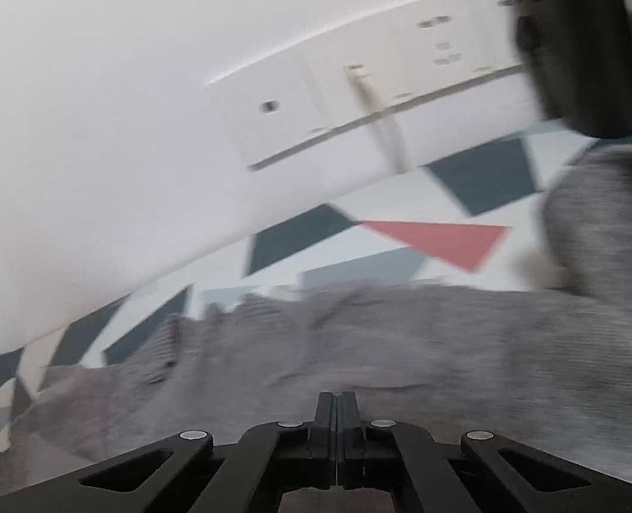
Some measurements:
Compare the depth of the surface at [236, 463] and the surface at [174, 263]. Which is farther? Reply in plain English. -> the surface at [174, 263]
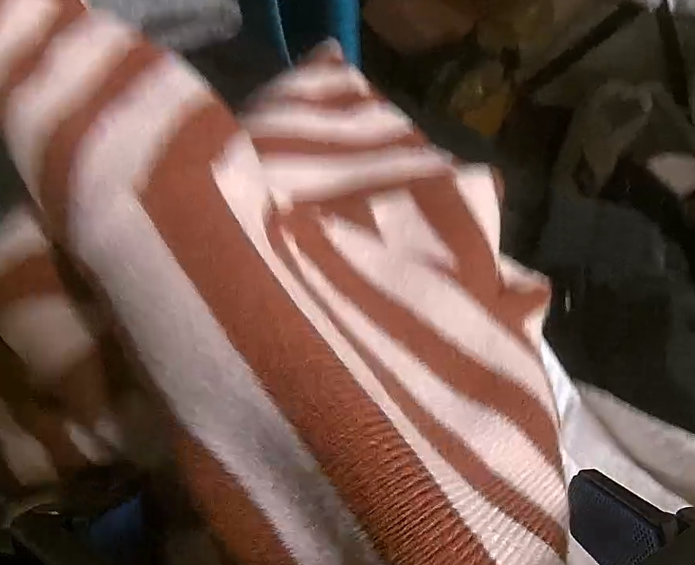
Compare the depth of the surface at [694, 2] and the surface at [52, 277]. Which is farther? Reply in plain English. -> the surface at [694, 2]
